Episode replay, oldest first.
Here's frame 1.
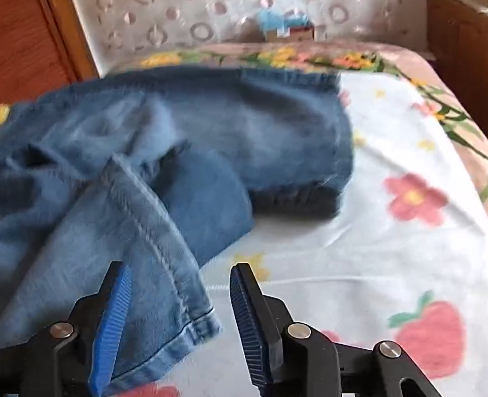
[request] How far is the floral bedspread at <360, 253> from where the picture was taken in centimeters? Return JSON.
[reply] {"answer_cm": 17.3}
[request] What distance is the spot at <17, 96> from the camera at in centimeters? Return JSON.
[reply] {"answer_cm": 88.4}
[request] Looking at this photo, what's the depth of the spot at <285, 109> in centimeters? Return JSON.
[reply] {"answer_cm": 29.2}
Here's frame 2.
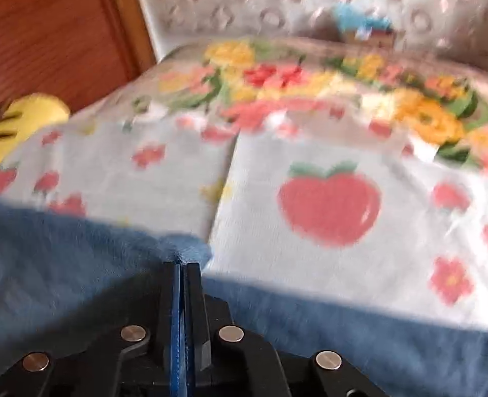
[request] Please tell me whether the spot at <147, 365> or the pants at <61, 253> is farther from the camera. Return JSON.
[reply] {"answer": "pants at <61, 253>"}
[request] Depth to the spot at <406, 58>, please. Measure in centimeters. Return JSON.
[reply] {"answer_cm": 102.6}
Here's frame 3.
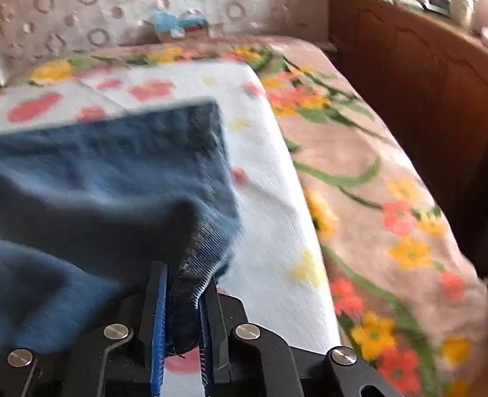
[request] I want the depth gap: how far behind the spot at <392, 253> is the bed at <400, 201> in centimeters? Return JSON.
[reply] {"answer_cm": 9.6}
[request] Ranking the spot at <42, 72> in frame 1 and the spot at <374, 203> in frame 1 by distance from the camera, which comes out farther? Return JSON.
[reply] {"answer": "spot at <42, 72> in frame 1"}
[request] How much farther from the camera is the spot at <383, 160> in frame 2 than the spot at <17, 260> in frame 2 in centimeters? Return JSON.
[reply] {"answer_cm": 9.8}
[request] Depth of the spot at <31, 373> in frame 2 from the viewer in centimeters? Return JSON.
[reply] {"answer_cm": 5.5}
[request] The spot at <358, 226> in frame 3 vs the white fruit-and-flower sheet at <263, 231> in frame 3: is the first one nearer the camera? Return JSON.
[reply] {"answer": false}
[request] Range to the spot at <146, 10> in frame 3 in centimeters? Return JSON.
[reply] {"answer_cm": 167.0}
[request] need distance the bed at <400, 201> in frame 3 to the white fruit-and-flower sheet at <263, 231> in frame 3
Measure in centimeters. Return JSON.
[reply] {"answer_cm": 48.5}
